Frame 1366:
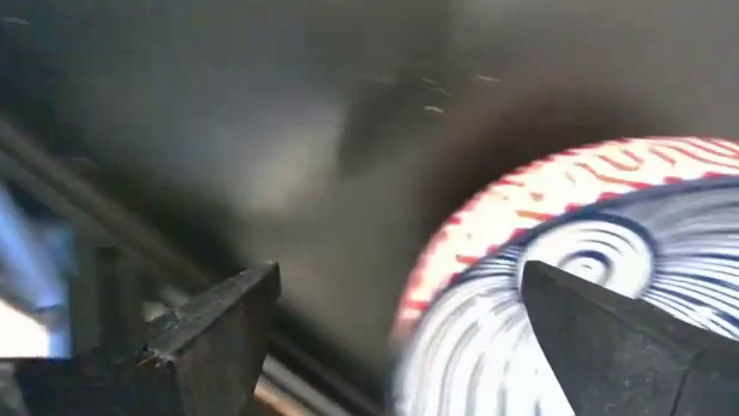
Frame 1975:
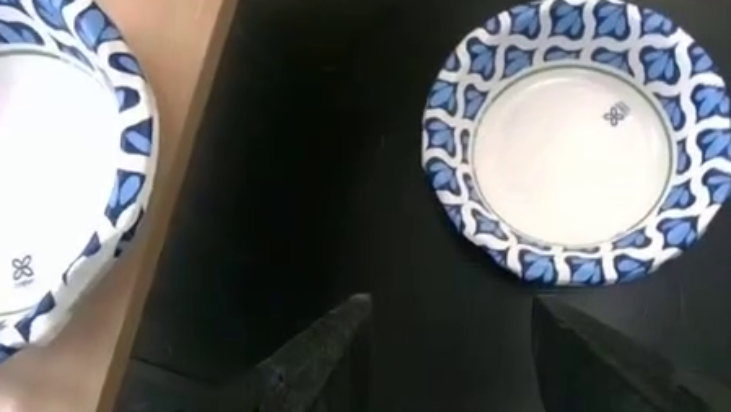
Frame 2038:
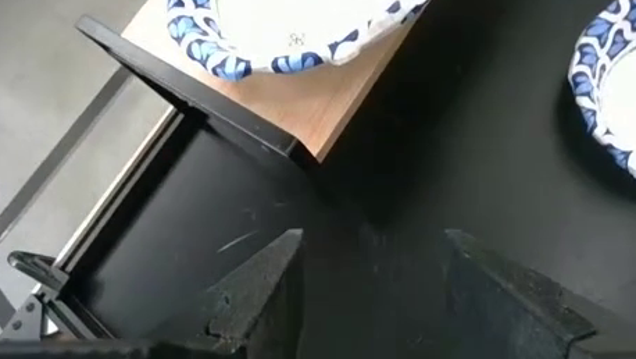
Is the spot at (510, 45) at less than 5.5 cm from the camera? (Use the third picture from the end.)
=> No
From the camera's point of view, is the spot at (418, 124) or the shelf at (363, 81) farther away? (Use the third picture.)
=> spot at (418, 124)
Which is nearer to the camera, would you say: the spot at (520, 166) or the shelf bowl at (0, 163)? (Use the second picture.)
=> shelf bowl at (0, 163)
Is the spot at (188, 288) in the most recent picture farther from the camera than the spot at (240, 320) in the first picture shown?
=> Yes
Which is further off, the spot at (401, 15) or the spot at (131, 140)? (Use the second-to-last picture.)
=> spot at (401, 15)
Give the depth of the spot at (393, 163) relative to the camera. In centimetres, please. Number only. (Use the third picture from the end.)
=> 13.4
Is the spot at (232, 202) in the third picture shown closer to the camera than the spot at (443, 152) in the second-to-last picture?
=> No
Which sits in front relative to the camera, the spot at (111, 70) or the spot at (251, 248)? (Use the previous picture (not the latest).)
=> spot at (111, 70)
